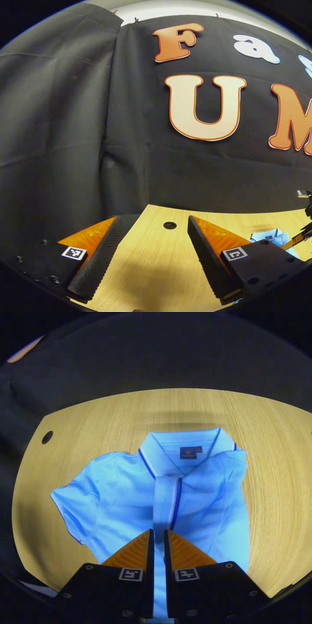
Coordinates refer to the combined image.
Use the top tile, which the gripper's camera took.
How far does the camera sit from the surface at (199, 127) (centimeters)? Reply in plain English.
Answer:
The distance from the camera to the surface at (199, 127) is 54.0 cm.
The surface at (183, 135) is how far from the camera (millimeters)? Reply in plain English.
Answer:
The surface at (183, 135) is at a depth of 577 mm.
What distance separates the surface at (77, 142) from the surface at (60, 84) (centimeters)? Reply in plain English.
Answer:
The distance of the surface at (77, 142) from the surface at (60, 84) is about 24.9 cm.
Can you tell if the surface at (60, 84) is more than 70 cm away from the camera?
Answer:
no
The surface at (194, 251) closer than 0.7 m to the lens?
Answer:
yes
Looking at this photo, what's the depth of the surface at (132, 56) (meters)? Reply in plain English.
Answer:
The estimated depth of the surface at (132, 56) from the camera is 0.528 m.
